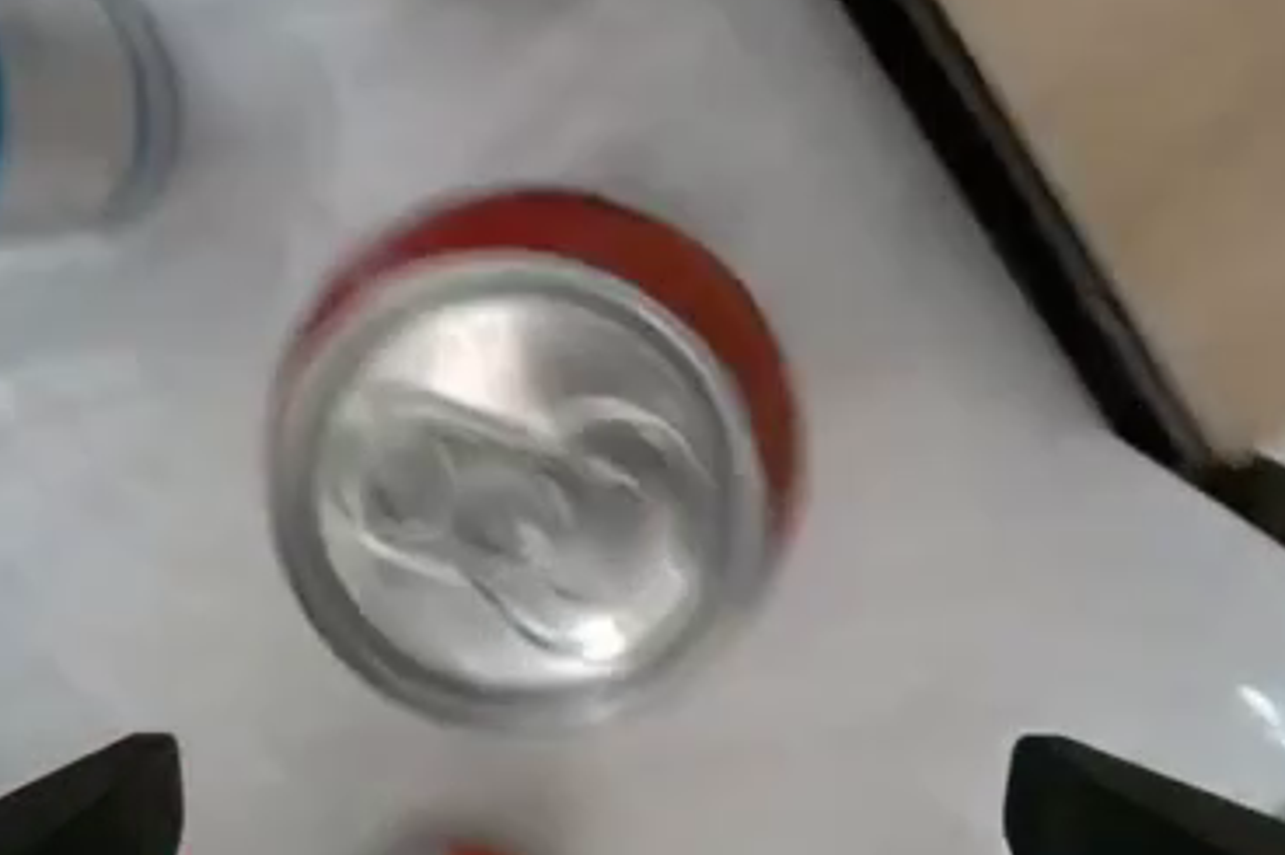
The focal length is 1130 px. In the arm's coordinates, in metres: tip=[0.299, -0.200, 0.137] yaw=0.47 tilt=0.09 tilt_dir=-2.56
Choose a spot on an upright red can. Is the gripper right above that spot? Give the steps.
Upright red can: at (535, 500)
Where the gripper would land: (587, 688)
Offset right in the image ~ -0.006 m
Offset up in the image ~ 0.021 m
Image right, in the arm's axes = (cos(yaw), sin(yaw)) = (cos(0.47), sin(0.47)) = (0.892, 0.453)
Image up, in the arm's axes = (-sin(yaw), cos(yaw)) = (-0.453, 0.892)
Move = offset right * image right + offset up * image up = -0.006 * (0.892, 0.453) + 0.021 * (-0.453, 0.892) = (-0.015, 0.016) m
Target = tip + move = (0.299, -0.200) + (-0.015, 0.016) = (0.284, -0.184) m
Distance to move = sqrt((-0.015)**2 + 0.016**2) = 0.022 m
Lined up (within 0.02 m)? 0.022 >= 0.02, so no
